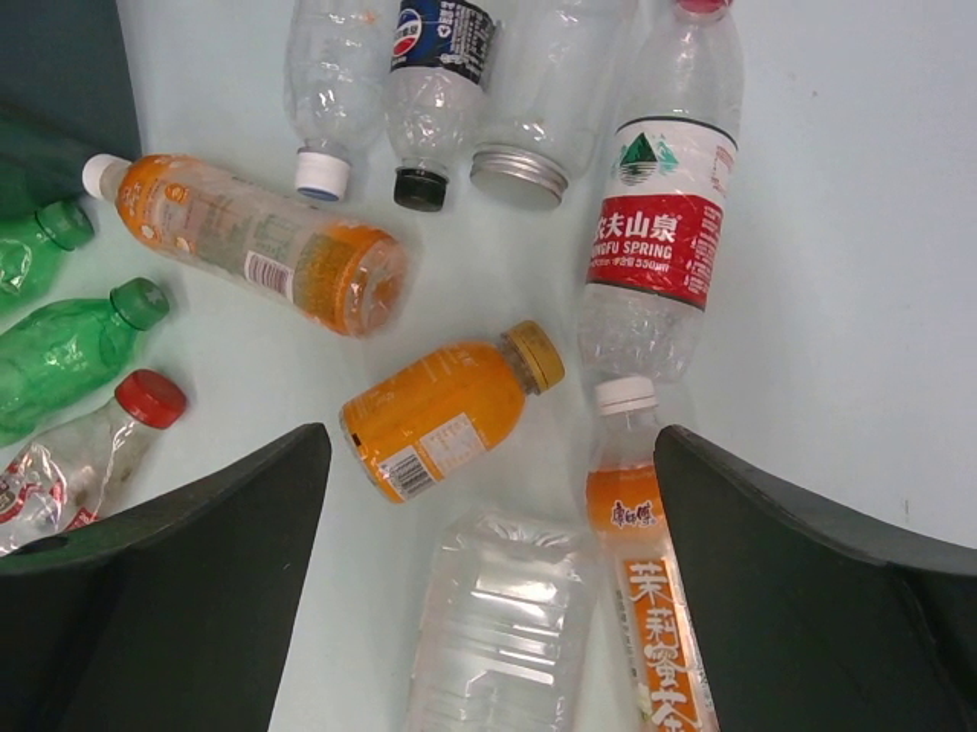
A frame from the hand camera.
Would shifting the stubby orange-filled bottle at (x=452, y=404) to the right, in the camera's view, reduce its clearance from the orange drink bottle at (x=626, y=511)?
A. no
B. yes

B. yes

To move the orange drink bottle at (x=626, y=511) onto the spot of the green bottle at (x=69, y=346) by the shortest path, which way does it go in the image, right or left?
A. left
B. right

A. left

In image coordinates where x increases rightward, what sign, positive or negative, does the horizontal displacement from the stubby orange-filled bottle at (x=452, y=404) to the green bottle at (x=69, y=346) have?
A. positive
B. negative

B. negative

